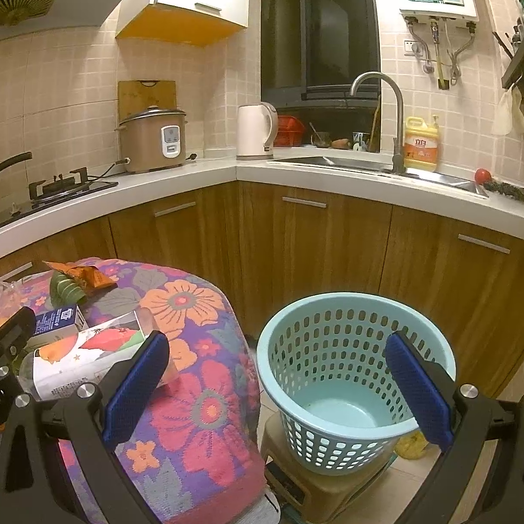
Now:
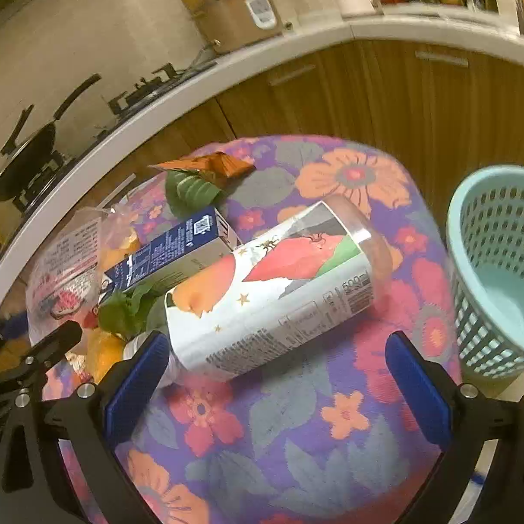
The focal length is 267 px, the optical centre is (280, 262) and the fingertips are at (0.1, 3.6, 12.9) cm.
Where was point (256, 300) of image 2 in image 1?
[83, 359]
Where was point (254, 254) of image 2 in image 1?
[88, 334]
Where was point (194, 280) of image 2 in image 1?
[53, 344]
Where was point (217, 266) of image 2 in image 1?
[67, 338]
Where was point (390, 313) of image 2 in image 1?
[179, 393]
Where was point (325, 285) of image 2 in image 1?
[121, 356]
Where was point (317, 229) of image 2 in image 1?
[124, 325]
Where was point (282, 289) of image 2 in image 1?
[98, 355]
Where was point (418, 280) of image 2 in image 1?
[204, 373]
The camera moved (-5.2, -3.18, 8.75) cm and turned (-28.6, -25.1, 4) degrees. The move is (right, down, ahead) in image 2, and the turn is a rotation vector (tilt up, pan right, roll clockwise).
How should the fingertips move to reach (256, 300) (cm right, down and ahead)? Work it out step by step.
Same point in image 1: (83, 359)
Lens distortion: too large to triangulate
Estimated depth ~ 12.8 cm
Right of the camera = (x - centre x) * depth / focal length = (256 - 280) * 12.8 / 267 = -1.2 cm
Down from the camera = (y - centre y) * depth / focal length = (300 - 262) * 12.8 / 267 = 1.8 cm
Offset = (right, down, depth) - fingertips = (-1.2, 1.8, 12.8) - (0.1, 3.6, 12.9) = (-1.3, -1.8, -0.1) cm
Between the fingers? maybe
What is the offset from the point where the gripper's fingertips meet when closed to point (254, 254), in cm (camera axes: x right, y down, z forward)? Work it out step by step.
Same point in image 1: (88, 334)
Lens distortion: too large to triangulate
Estimated depth ~ 14.1 cm
Right of the camera = (x - centre x) * depth / focal length = (254 - 280) * 14.1 / 267 = -1.4 cm
Down from the camera = (y - centre y) * depth / focal length = (254 - 262) * 14.1 / 267 = -0.4 cm
Offset = (right, down, depth) - fingertips = (-1.4, -0.4, 14.1) - (0.1, 3.6, 12.9) = (-1.5, -4.0, 1.2) cm
Between the fingers? no
